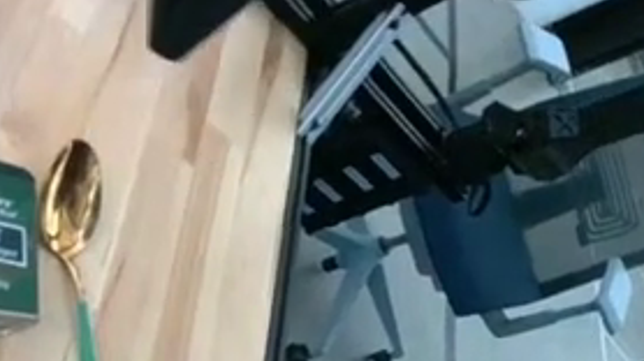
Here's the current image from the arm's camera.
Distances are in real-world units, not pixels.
Prompt: Say how far pixel (501, 288) is from pixel (369, 283).
Response: About 42.6 cm.

Prompt: How far is pixel (369, 123) from where the picture was taken?
Response: About 81.9 cm.

Prompt: Camera distance of pixel (133, 209)?
Response: About 50.1 cm.

Prompt: So how far away from us is pixel (228, 193) in this picture?
Response: About 58.3 cm.

Prompt: Need to know the nearer one: pixel (96, 297) or pixel (283, 267).
Response: Pixel (96, 297).

Prompt: Depth check: is pixel (501, 288) in front of pixel (369, 283) from the camera's point of view?
Response: Yes.

Prompt: Judging from the image, how far is pixel (369, 123) from pixel (228, 193)?
Response: About 27.5 cm.

Prompt: Pixel (96, 297) is how far from pixel (133, 209)?
Response: About 7.2 cm.

